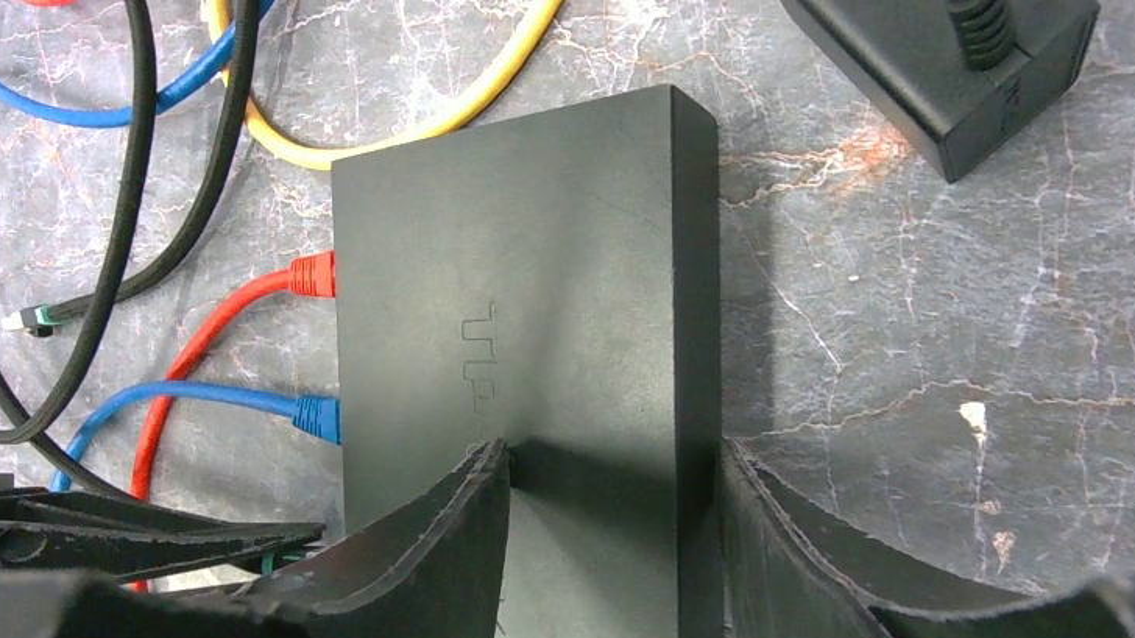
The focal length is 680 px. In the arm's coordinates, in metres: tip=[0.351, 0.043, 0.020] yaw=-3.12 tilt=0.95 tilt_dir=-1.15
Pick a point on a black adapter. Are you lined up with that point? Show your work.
Black adapter: pixel (959, 66)
Where the gripper would land if lowered vertically: (613, 454)
Gap right in the image ≈ 0.068 m
Gap up in the image ≈ 0.064 m
Image right, in the arm's axes = (cos(yaw), sin(yaw)) = (cos(-3.12), sin(-3.12)) = (-1.000, -0.022)
Image up, in the arm's axes = (-sin(yaw), cos(yaw)) = (0.022, -1.000)
Move = gap right · image right + gap up · image up = 0.068 · (-1.000, -0.022) + 0.064 · (0.022, -1.000) = (-0.067, -0.065) m
Target = tip + move = (0.351, 0.043) + (-0.067, -0.065) = (0.284, -0.022) m
Length of the move = √((-0.067)² + (-0.065)²) = 0.093 m
Lined up (within 0.02 m)? 0.093 ≥ 0.02, so no
